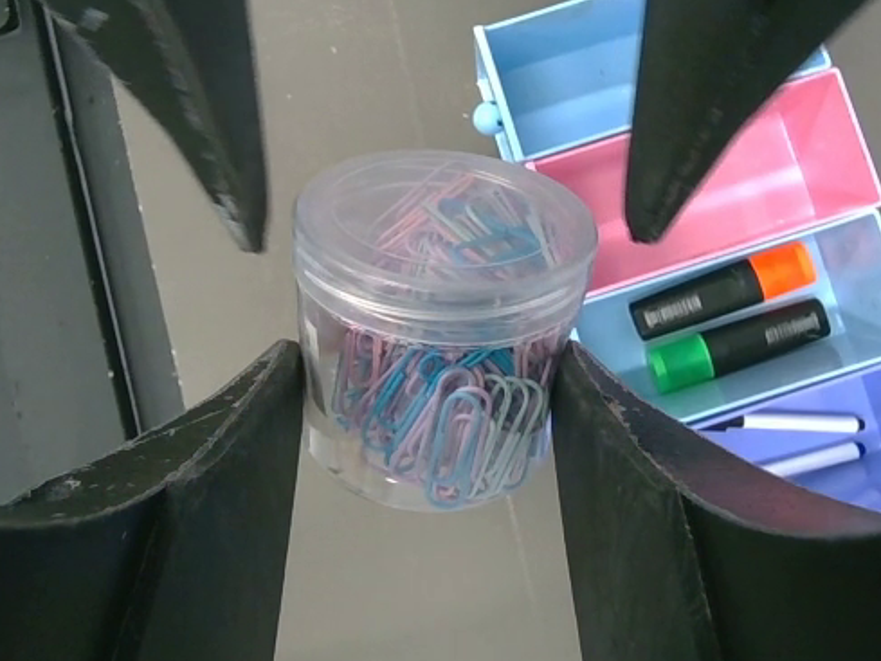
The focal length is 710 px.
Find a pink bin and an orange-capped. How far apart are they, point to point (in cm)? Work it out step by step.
Pink bin: at (799, 173), depth ≈ 41.9 cm
Orange-capped: at (782, 269), depth ≈ 40.4 cm
Gap across the image ≈ 5.9 cm
Depth gap = 41.9 − 40.4 = 1.5 cm
Straight-line distance = √(gap across the image² + depth gap²) = √(5.9² + 1.5²) = 6.1 cm
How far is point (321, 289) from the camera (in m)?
0.123
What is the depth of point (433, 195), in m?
0.143
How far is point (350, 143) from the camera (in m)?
0.439
